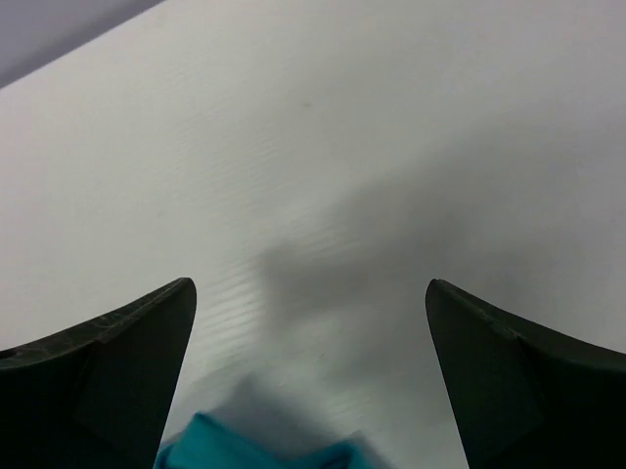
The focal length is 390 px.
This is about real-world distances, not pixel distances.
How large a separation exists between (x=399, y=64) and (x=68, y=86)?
18.1cm

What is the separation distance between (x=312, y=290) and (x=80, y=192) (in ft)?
0.458

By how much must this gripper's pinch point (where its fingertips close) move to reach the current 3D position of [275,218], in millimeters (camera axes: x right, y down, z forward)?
(-15, -26, 46)

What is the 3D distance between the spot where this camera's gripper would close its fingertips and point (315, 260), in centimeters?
4.4

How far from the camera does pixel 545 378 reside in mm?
71

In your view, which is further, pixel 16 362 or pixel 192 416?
pixel 192 416

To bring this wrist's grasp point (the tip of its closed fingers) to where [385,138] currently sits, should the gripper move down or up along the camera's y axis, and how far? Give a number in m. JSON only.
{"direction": "up", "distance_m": 0.065}

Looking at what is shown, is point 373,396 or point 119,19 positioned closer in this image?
point 373,396

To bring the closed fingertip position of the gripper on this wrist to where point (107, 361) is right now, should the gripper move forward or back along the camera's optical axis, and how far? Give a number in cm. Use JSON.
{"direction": "back", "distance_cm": 6.2}

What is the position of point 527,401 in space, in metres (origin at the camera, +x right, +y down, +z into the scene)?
(0.044, 0.034, 0.077)

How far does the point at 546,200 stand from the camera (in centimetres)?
17.8

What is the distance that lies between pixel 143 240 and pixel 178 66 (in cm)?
9.5

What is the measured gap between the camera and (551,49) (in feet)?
0.586

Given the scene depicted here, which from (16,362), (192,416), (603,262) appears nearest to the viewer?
(16,362)

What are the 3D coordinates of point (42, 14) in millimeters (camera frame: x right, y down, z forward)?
(-140, -114, 199)

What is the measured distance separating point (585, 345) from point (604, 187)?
12.9cm

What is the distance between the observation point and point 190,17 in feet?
0.670

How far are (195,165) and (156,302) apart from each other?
105 millimetres

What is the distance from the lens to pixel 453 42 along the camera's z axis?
0.607 feet

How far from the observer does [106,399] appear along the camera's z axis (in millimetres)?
86

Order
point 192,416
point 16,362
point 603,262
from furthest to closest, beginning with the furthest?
point 192,416, point 603,262, point 16,362

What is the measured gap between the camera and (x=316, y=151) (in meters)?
0.193

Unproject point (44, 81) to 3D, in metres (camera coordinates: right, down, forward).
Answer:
(-0.151, -0.086, 0.216)

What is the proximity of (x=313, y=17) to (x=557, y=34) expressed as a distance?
0.116 meters

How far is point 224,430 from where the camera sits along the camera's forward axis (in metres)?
0.194

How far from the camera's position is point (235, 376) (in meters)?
0.197
